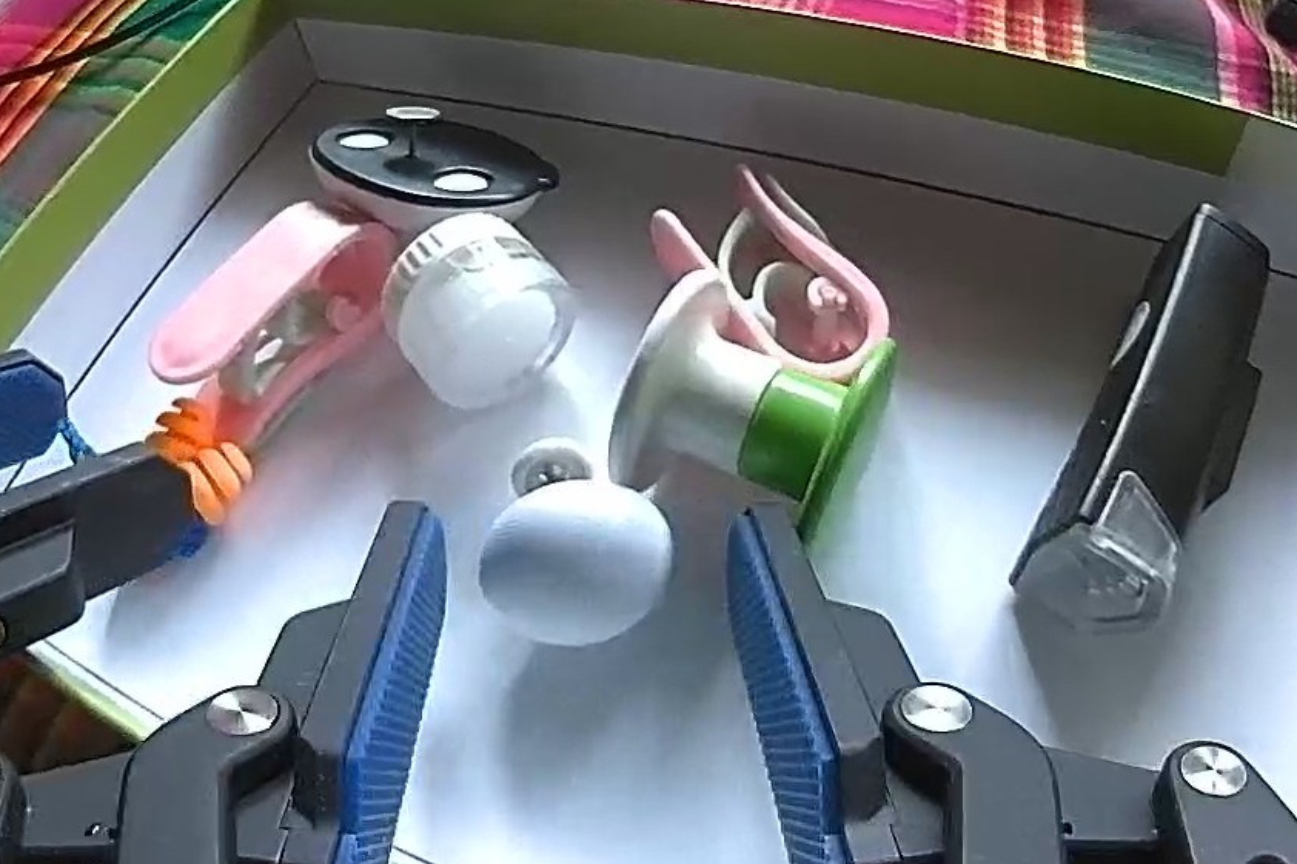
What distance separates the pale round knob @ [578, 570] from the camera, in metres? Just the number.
0.117
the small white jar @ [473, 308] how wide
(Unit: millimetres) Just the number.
27
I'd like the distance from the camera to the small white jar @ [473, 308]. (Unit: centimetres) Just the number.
14.1
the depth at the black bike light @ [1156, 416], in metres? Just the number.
0.109
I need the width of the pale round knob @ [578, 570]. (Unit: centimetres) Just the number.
2.4
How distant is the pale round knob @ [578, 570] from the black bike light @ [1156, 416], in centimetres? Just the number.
8.0
